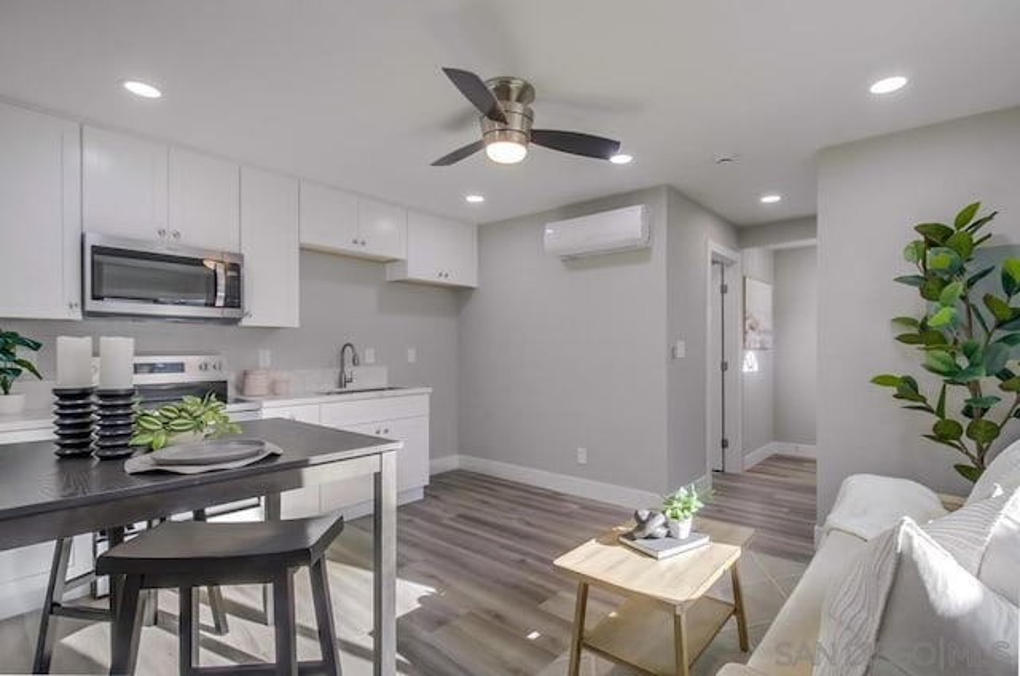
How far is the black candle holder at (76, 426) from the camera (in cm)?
143.8
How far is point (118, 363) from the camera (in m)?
1.42
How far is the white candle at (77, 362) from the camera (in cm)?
143.8
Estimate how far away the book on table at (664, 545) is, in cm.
182.9
